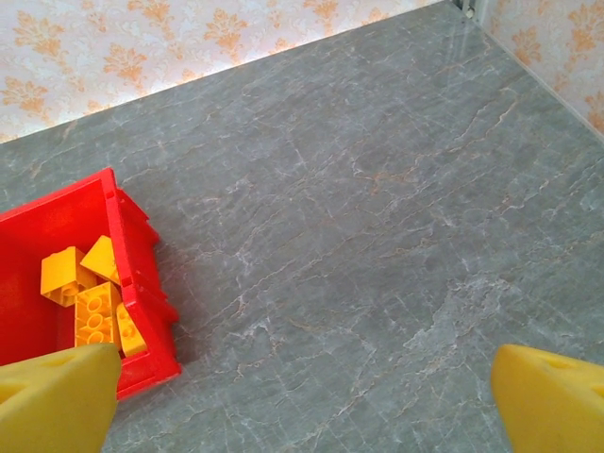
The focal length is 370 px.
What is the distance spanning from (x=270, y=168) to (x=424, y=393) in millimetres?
256

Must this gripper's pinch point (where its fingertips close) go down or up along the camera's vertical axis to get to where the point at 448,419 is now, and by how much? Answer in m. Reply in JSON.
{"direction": "down", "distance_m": 0.097}

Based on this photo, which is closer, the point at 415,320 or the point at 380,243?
the point at 415,320

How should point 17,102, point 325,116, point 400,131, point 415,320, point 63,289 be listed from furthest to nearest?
point 17,102 → point 325,116 → point 400,131 → point 63,289 → point 415,320

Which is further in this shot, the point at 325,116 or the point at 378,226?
the point at 325,116

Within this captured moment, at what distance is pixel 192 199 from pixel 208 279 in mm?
99

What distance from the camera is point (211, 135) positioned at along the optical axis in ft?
1.442

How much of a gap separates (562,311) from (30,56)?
63.3cm

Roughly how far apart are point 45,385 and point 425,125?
39.1cm

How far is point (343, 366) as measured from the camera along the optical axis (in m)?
0.276

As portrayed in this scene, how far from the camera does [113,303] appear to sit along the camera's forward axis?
0.311 m

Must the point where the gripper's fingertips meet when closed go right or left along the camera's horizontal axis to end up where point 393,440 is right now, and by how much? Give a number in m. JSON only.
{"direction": "right", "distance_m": 0.058}

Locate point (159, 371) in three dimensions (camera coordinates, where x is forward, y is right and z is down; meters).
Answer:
(0.262, -0.105, 0.106)

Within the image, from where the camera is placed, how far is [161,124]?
18.44 inches

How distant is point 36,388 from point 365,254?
274 millimetres

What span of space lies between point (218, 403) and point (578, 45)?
1.683 ft

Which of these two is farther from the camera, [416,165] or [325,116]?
[325,116]

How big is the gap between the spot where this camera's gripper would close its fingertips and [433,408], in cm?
20.2

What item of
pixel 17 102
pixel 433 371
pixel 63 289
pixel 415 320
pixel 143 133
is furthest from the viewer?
pixel 17 102

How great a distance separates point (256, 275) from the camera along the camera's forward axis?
0.329 metres

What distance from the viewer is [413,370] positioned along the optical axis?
0.872ft

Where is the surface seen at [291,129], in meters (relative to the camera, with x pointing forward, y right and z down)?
(0.422, -0.017, -0.107)

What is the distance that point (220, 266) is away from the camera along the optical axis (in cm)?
34.0

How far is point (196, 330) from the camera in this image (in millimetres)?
311

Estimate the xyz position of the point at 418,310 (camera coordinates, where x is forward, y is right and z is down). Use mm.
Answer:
(288, 88, 69)

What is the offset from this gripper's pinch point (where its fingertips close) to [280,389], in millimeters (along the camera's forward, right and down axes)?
(181, -19, 89)

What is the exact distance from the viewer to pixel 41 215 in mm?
318
